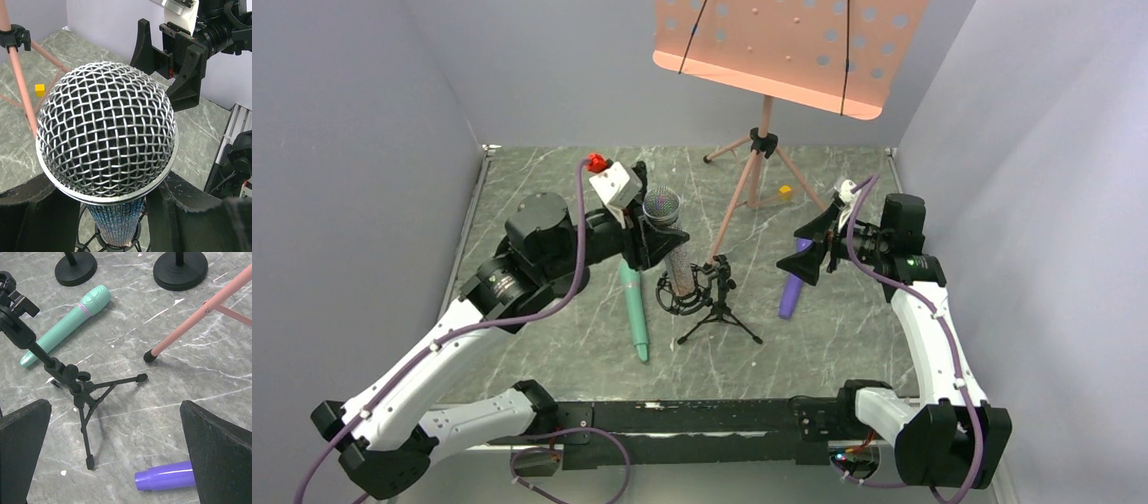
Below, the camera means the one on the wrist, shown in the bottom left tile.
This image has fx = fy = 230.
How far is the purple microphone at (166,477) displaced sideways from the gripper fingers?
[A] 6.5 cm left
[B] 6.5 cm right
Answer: [B] 6.5 cm right
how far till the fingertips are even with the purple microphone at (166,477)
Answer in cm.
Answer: 1.4 cm.
